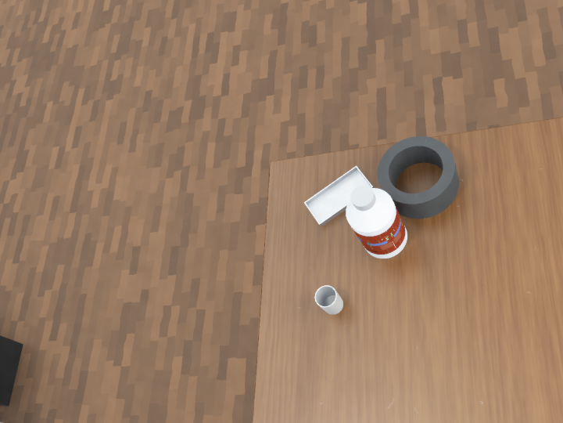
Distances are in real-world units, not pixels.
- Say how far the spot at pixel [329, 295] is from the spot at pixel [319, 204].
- 15.0 centimeters.
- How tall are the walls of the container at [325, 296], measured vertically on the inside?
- 3.5 centimeters.
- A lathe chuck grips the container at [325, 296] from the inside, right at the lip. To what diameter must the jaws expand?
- 2.9 centimeters.
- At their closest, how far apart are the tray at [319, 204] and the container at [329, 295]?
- 11.0 centimeters.
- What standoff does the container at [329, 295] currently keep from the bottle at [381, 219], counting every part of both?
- 7.4 centimeters.
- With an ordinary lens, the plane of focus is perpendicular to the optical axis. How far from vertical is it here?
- 56°.
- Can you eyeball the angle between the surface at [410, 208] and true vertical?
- 0°.
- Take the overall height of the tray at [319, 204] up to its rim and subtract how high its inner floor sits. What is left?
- 0.8 centimeters.
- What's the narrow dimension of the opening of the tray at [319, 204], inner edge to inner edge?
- 4.5 centimeters.
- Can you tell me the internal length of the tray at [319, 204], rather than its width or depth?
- 9.4 centimeters.
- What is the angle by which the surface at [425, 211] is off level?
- 90°.
